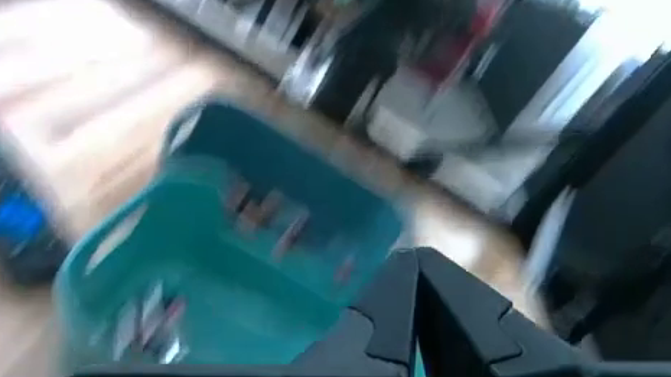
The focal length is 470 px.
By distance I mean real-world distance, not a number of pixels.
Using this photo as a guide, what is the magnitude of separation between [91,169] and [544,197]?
0.618m

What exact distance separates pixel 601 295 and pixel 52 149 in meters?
0.843

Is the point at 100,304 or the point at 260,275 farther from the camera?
the point at 260,275

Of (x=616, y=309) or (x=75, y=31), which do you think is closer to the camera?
(x=75, y=31)

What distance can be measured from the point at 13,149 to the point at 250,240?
0.597 feet

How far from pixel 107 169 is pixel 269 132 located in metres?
0.134

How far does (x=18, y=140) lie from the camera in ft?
1.193

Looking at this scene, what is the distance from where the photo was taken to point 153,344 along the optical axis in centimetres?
28.9

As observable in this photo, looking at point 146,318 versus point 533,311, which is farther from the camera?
point 533,311

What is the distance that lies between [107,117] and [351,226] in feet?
0.805

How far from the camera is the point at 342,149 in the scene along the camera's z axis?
674 mm

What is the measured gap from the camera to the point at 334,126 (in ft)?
2.347

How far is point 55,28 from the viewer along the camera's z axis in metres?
0.513

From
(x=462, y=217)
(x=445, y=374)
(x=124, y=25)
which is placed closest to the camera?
(x=445, y=374)

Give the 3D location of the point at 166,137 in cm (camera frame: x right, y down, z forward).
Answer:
(-11.3, -3.4, 32.7)

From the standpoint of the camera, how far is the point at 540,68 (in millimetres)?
3420

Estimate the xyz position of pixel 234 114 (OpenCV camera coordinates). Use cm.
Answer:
(-8.8, -6.5, 42.1)

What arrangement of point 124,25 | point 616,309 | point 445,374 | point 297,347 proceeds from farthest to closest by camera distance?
point 616,309 > point 124,25 > point 297,347 > point 445,374

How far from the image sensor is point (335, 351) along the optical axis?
6.1cm

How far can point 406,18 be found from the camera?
1.495 feet

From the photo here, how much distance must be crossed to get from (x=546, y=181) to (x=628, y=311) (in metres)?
0.324

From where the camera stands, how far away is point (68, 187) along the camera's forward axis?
0.355m

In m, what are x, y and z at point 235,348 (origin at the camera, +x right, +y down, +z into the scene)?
(-0.065, 0.107, 0.317)
